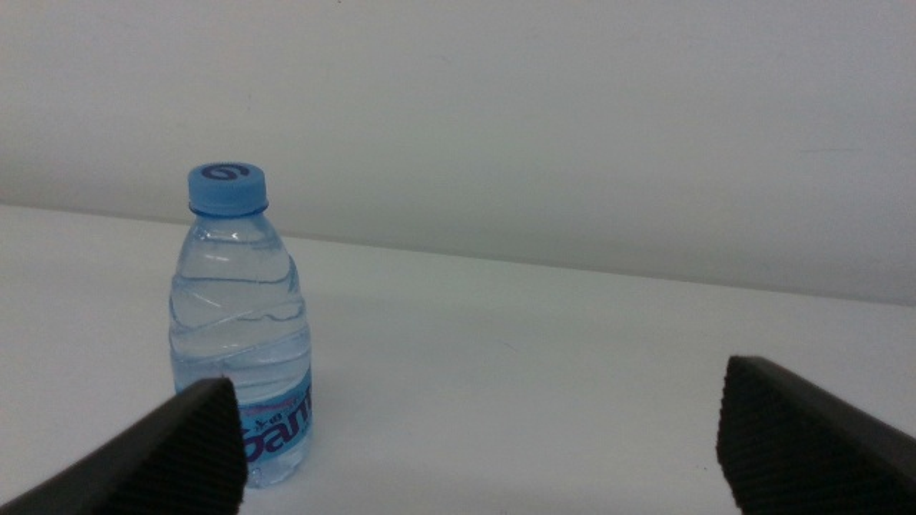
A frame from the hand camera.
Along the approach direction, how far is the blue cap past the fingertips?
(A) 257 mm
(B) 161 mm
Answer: B
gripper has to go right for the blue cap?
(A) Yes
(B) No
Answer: B
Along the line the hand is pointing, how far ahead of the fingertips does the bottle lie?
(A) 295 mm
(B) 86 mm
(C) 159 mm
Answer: C
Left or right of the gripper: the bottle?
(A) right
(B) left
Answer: B
